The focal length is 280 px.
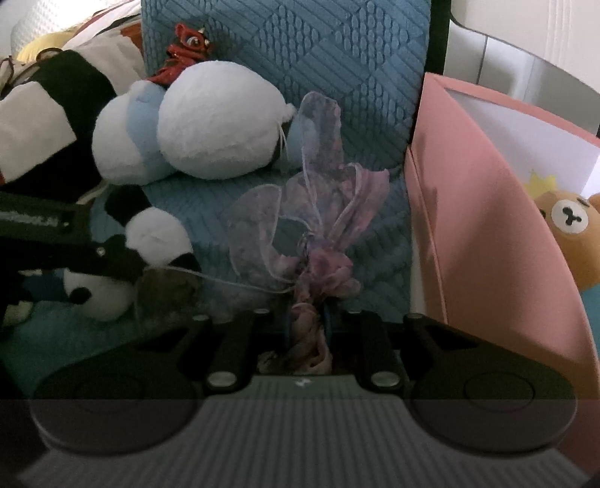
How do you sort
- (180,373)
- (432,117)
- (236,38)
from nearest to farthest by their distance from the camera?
(180,373) → (432,117) → (236,38)

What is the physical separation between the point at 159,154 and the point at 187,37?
134mm

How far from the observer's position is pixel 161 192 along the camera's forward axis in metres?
0.257

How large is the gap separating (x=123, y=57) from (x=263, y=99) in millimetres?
251

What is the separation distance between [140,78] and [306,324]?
0.379 metres

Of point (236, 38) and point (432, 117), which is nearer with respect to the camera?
point (432, 117)

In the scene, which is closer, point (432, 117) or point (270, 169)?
point (432, 117)

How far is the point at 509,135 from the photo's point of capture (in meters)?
0.219

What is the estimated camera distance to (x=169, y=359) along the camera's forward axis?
0.061 m

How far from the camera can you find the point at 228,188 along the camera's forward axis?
0.847ft

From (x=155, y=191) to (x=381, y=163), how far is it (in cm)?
23.8

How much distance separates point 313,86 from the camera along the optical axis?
0.834ft

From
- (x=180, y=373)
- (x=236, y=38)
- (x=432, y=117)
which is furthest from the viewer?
(x=236, y=38)

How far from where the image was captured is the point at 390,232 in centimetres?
21.7

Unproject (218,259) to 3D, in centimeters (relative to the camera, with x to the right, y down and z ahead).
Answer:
(-6.2, 1.7, 20.2)

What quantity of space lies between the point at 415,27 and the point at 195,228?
266 mm

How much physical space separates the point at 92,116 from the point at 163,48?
0.393 ft

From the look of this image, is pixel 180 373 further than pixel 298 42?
No

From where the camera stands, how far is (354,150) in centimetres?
28.2

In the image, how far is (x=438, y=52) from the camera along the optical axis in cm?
20.1

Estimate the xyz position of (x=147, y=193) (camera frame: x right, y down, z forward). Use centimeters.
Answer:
(-16.0, -4.6, 25.6)

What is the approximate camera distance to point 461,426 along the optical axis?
0.038 metres

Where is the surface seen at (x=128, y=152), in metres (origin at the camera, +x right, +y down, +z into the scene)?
(-0.172, -0.084, 0.229)
